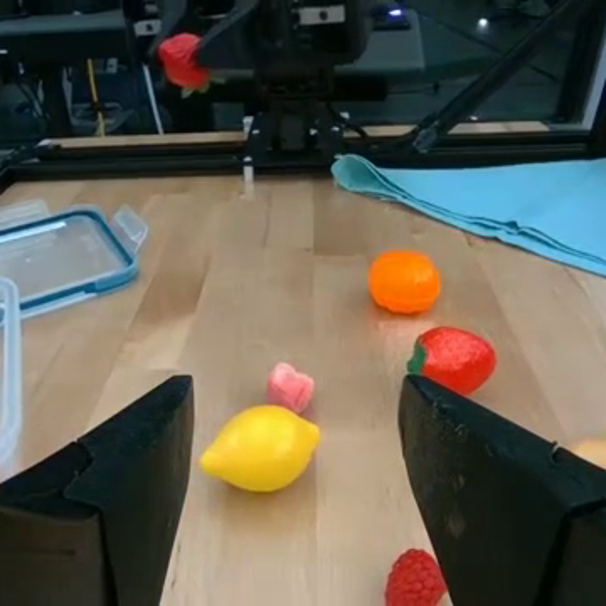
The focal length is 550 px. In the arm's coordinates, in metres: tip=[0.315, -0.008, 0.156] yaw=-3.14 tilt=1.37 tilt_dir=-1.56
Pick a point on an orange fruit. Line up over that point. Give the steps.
Orange fruit: pixel (404, 276)
Spot straight below the gripper: below the picture
Gap right in the picture: about 0.096 m
Gap up in the picture: about 0.271 m
Picture right, in the arm's axes = (cos(yaw), sin(yaw)) = (cos(-3.14), sin(-3.14)) = (-1.000, -0.002)
Picture up, in the arm's axes = (-sin(yaw), cos(yaw)) = (0.002, -1.000)
Move = gap right * picture right + gap up * picture up = 0.096 * (-1.000, -0.002) + 0.271 * (0.002, -1.000) = (-0.095, -0.271) m
Goal = tip + move = (0.315, -0.008) + (-0.095, -0.271) = (0.220, -0.279) m
Length of the move = sqrt((-0.095)^2 + (-0.271)^2) = 0.287 m
Lined up before moving (within 0.02 m)? 0.287 >= 0.02, so no
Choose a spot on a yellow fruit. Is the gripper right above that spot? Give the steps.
Yellow fruit: pixel (258, 455)
Spot straight below the gripper: below the picture
Gap right in the picture: about -0.013 m
Gap up in the picture: about 0.109 m
Picture right, in the arm's axes = (cos(yaw), sin(yaw)) = (cos(-3.14), sin(-3.14)) = (-1.000, -0.002)
Picture up, in the arm's axes = (-sin(yaw), cos(yaw)) = (0.002, -1.000)
Move = gap right * picture right + gap up * picture up = -0.013 * (-1.000, -0.002) + 0.109 * (0.002, -1.000) = (0.013, -0.109) m
Goal = tip + move = (0.315, -0.008) + (0.013, -0.109) = (0.328, -0.117) m
Length of the move = sqrt(0.013^2 + (-0.109)^2) = 0.110 m
Lined up (within 0.02 m)? 0.110 >= 0.02, so no
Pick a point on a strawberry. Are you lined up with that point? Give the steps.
Strawberry: pixel (453, 359)
Spot straight below the gripper: below the picture
Gap right in the picture: about 0.100 m
Gap up in the picture: about 0.170 m
Picture right, in the arm's axes = (cos(yaw), sin(yaw)) = (cos(-3.14), sin(-3.14)) = (-1.000, -0.002)
Picture up, in the arm's axes = (-sin(yaw), cos(yaw)) = (0.002, -1.000)
Move = gap right * picture right + gap up * picture up = 0.100 * (-1.000, -0.002) + 0.170 * (0.002, -1.000) = (-0.100, -0.170) m
Goal = tip + move = (0.315, -0.008) + (-0.100, -0.170) = (0.215, -0.178) m
Length of the move = sqrt((-0.100)^2 + (-0.170)^2) = 0.197 m
Lined up (within 0.02 m)? 0.197 >= 0.02, so no
